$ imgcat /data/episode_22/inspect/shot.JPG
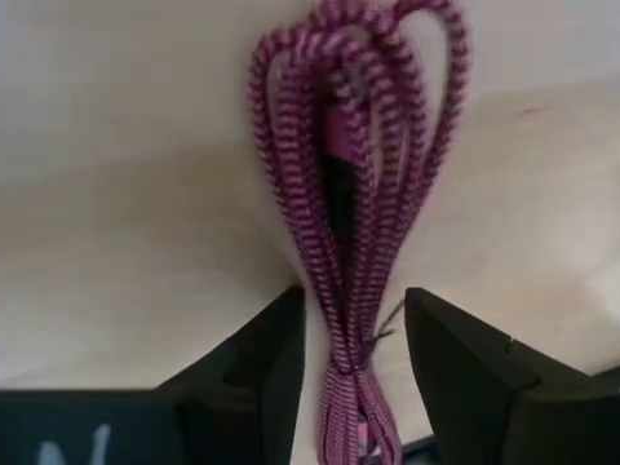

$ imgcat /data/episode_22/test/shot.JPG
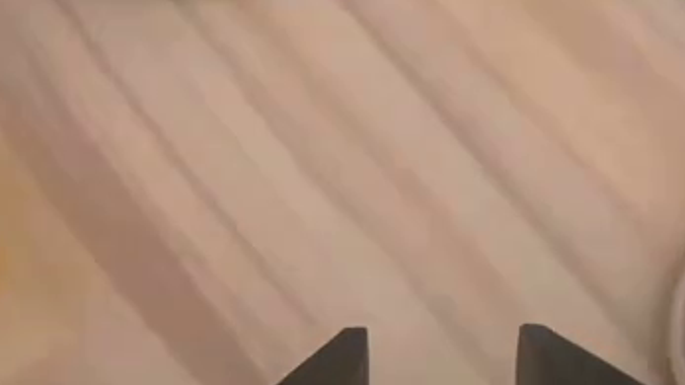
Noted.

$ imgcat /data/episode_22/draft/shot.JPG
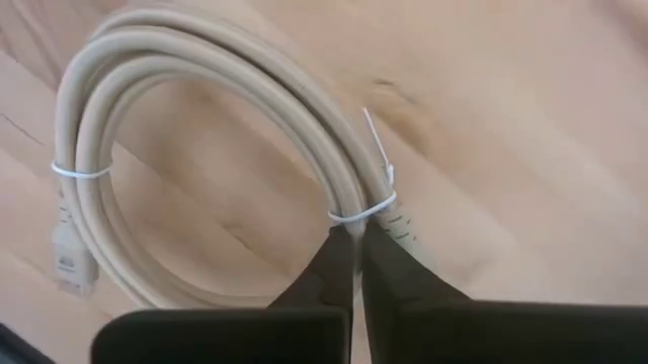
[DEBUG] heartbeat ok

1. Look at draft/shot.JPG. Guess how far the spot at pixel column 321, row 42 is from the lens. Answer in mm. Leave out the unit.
143
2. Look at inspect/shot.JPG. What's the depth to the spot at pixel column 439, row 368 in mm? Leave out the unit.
81
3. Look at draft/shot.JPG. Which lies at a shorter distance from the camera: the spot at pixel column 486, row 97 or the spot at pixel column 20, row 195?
spot at pixel column 486, row 97
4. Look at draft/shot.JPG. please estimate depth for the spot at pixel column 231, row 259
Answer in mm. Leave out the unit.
172
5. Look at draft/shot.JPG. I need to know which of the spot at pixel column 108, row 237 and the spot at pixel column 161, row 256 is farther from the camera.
spot at pixel column 161, row 256
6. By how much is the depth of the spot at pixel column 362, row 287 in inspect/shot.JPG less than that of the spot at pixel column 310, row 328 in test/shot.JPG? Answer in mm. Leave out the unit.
145
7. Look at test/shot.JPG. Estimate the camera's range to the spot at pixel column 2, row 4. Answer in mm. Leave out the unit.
295
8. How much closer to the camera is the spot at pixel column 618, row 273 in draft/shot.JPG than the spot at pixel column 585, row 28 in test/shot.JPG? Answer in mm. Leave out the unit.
122
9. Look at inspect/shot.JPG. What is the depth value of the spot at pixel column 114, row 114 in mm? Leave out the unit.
65
